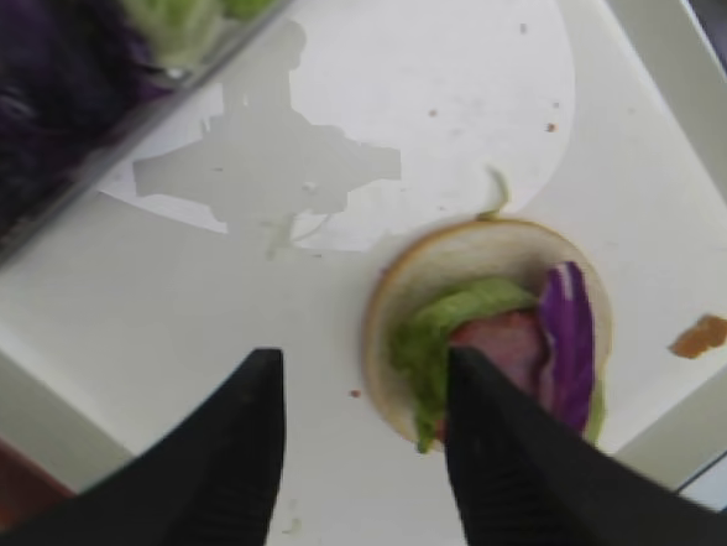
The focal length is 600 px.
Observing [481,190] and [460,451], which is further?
[481,190]

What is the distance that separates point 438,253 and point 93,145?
11.5 cm

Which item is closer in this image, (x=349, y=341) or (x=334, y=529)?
(x=349, y=341)

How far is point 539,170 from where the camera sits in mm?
215

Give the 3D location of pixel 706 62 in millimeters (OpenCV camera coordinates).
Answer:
(118, -72, 208)

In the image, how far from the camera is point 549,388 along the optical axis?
0.205 meters

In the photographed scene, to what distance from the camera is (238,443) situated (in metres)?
0.085

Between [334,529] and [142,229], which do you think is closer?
[142,229]

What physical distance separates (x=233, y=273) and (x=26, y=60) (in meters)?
0.089

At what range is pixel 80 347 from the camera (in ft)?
0.690

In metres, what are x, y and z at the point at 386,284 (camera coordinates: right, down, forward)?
(0.008, 0.004, 0.213)

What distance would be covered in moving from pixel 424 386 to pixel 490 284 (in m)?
0.041

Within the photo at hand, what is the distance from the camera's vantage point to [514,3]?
0.194m

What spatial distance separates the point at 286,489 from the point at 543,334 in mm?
119

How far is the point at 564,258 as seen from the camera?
21.6 cm

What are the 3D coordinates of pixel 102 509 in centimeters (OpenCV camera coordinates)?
(-2.8, 2.5, 6.6)

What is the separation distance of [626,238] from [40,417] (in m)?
0.218

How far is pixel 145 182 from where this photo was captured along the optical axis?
19.4cm

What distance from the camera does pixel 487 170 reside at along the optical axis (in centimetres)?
21.2

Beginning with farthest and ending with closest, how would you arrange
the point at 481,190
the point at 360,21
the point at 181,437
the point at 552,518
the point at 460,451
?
the point at 481,190 → the point at 360,21 → the point at 460,451 → the point at 181,437 → the point at 552,518

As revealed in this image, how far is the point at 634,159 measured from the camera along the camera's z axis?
219 mm

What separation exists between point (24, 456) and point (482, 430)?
16.6 centimetres

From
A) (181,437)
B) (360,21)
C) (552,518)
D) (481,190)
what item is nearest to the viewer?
(552,518)
